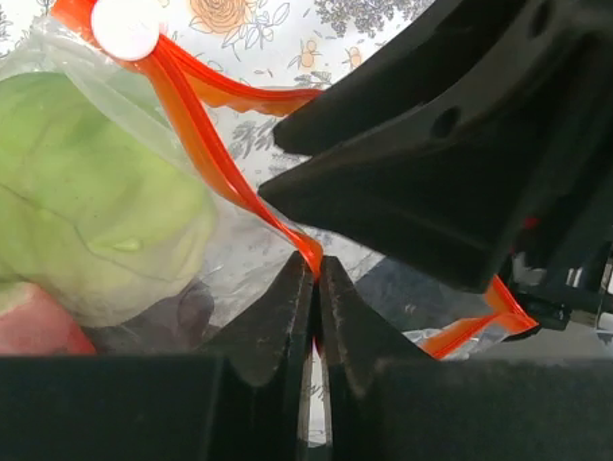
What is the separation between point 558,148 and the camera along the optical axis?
4.55 inches

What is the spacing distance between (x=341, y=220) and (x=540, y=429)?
144mm

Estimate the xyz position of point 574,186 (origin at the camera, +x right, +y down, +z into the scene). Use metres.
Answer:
(0.066, -0.011, 0.127)

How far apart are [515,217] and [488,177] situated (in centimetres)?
1.4

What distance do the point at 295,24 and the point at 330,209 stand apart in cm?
24.1

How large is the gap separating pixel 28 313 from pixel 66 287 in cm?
1.3

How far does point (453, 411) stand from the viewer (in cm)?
3.2

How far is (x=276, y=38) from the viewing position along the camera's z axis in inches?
14.14

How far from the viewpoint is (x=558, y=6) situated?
0.313 feet

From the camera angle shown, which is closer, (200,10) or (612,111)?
(612,111)

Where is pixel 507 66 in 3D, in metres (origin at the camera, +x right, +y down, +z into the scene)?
(0.043, -0.035, 0.109)

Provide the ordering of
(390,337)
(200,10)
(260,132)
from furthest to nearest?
1. (260,132)
2. (200,10)
3. (390,337)

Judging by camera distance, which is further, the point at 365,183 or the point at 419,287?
the point at 419,287

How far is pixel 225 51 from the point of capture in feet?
1.11

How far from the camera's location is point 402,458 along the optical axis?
32mm

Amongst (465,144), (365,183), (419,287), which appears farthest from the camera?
(419,287)

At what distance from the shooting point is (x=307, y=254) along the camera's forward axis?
13.8cm

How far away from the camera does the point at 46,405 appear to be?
0.03 metres

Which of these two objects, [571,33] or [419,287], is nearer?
[571,33]

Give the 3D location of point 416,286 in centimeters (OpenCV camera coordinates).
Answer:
(9.9, 4.9, 47.2)

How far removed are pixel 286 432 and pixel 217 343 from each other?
37 mm

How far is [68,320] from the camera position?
0.596 feet

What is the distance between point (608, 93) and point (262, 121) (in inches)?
10.94
